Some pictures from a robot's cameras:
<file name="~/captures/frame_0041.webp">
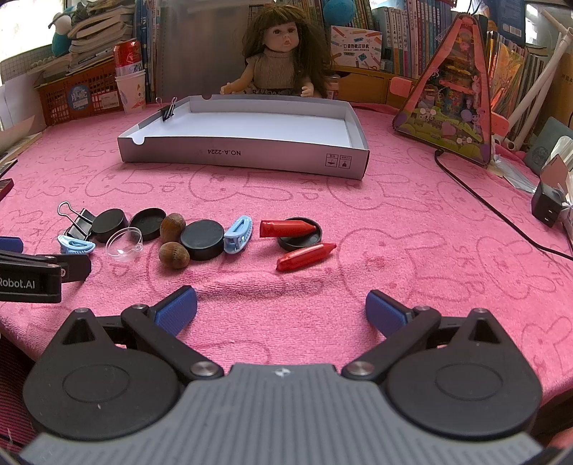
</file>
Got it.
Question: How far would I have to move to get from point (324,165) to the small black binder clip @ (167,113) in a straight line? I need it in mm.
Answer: 284

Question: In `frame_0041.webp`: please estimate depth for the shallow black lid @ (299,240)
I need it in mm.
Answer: 194

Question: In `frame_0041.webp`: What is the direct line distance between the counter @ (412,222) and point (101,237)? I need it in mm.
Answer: 271

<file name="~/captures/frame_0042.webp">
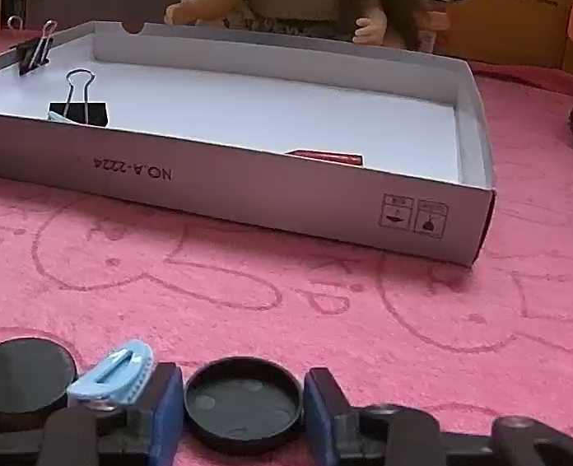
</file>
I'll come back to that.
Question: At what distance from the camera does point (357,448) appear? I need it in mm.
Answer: 99

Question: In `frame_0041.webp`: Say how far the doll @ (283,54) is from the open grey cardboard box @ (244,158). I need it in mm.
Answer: 309

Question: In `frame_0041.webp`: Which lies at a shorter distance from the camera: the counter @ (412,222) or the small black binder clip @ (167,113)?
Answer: counter

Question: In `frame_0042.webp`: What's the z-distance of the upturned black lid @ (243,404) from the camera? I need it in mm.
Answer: 154

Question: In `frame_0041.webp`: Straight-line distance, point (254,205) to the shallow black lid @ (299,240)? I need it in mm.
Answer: 63

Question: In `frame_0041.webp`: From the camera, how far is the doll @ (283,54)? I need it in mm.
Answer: 437

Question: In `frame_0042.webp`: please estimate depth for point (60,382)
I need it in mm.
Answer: 160

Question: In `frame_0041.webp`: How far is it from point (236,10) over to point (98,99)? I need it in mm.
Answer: 426

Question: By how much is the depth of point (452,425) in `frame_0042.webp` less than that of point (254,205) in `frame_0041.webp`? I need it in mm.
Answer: 62

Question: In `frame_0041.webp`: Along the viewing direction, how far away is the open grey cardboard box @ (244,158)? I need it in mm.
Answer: 276

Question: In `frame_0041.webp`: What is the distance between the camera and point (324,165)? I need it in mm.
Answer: 271

